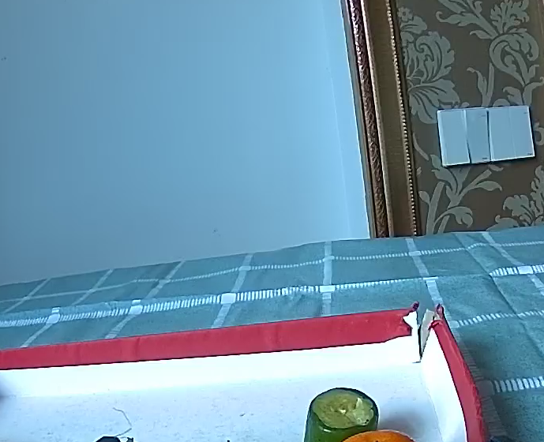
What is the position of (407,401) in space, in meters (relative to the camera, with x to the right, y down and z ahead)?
(0.072, 0.095, 0.299)

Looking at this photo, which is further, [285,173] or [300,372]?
[285,173]

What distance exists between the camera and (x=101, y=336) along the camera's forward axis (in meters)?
0.483

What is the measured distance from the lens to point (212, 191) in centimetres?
92.2

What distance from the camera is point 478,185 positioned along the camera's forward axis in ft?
2.996

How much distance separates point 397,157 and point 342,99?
12.4cm

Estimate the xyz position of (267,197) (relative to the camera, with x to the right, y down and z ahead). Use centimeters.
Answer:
(-0.8, -3.7, 93.3)

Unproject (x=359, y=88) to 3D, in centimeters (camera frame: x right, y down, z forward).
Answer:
(12.7, -19.7, 85.4)

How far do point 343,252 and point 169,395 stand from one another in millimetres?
336

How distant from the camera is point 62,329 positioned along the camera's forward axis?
0.520 metres

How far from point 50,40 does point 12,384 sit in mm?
655

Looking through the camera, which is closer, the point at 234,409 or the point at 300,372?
the point at 234,409

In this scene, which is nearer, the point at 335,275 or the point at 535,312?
the point at 535,312

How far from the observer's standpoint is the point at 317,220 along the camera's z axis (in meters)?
0.946

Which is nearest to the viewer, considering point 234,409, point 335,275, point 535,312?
point 234,409

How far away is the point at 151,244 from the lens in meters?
0.921

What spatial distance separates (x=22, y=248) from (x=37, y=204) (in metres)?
0.075

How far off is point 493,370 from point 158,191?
67.8cm

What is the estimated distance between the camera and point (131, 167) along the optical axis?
0.902 m

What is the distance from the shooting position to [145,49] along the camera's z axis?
2.882ft

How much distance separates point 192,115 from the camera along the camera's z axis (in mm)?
901

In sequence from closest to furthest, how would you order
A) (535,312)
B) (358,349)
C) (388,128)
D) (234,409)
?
(234,409) → (358,349) → (535,312) → (388,128)

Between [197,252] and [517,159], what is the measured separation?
21.42 inches
